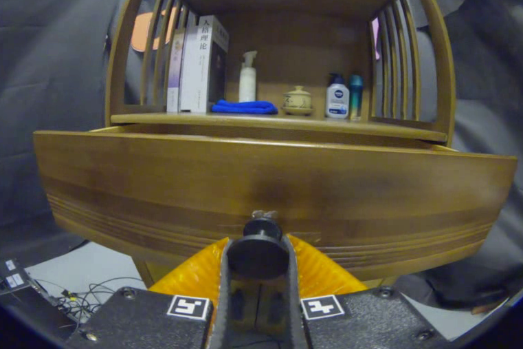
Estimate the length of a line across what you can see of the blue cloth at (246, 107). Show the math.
True span ~ 14.0 cm
Endpoints: (212, 106), (276, 108)
Apparent span = sqrt((276 - 212)**2 + (108 - 106)**2) = 64 px
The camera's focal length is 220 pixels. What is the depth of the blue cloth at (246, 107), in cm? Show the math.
Depth = focal length * true span / apparent span = 220 * 14.0 / 64 = 48.1 cm
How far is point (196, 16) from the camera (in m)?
0.535
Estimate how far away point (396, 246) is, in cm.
14.2
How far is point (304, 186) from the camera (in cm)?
13.8
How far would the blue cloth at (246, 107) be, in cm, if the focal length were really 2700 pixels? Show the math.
Depth = focal length * true span / apparent span = 2700 * 14.0 / 64 = 590.6 cm
